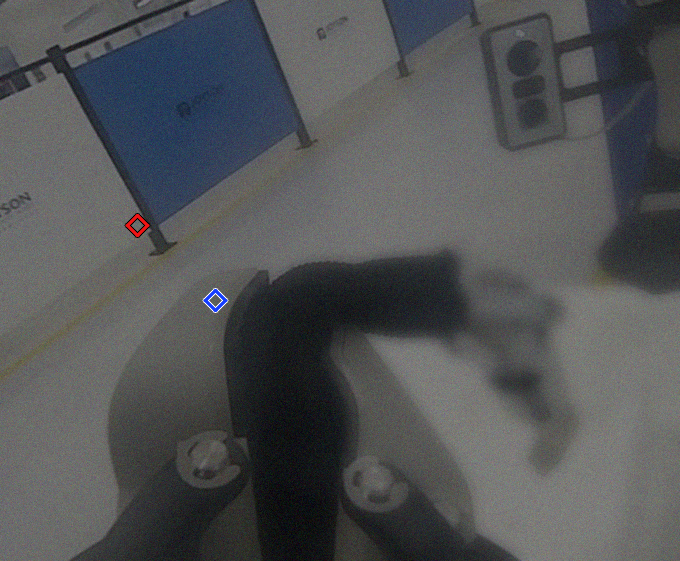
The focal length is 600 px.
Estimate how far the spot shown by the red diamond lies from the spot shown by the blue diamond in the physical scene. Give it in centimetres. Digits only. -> 349.3
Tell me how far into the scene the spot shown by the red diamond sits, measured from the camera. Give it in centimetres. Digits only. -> 340.5
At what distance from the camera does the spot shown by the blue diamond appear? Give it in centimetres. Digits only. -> 11.7
